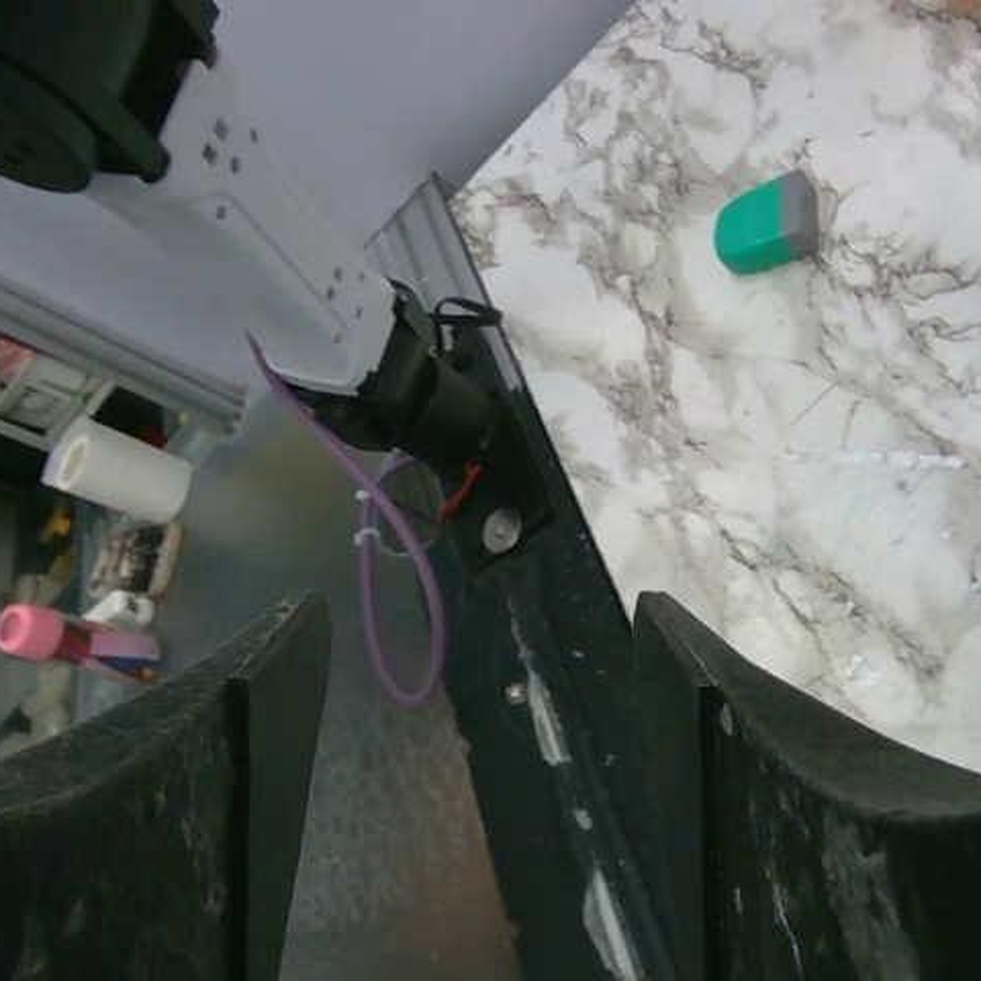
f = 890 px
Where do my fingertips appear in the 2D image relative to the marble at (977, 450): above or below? below
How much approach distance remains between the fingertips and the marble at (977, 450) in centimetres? 17.2 cm
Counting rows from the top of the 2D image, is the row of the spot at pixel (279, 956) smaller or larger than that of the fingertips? larger
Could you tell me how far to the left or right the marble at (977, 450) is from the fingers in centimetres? 20.0 cm to the right
